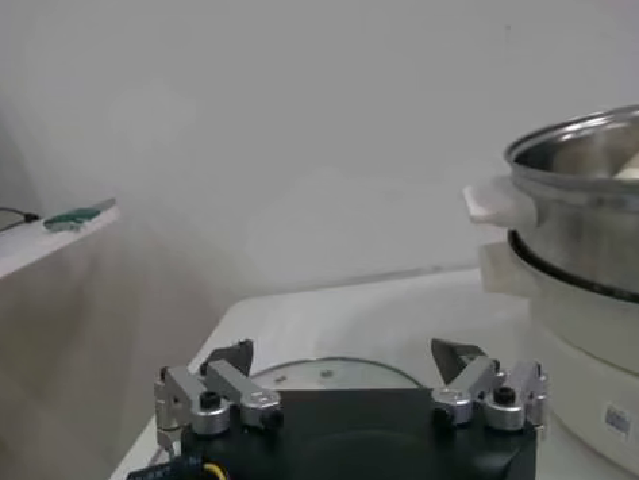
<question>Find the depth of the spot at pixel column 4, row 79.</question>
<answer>Looks like 699 mm.</answer>
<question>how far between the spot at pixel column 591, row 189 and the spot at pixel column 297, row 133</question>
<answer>About 461 mm.</answer>
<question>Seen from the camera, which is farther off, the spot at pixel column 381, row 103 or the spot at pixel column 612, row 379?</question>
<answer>The spot at pixel column 381, row 103 is more distant.</answer>
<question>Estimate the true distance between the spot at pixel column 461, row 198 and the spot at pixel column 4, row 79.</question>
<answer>Best guess: 734 mm.</answer>
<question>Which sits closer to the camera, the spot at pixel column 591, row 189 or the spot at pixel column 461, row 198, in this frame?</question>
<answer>The spot at pixel column 591, row 189 is the nearer one.</answer>
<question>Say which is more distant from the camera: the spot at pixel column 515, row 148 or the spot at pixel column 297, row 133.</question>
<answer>The spot at pixel column 297, row 133 is the farther one.</answer>
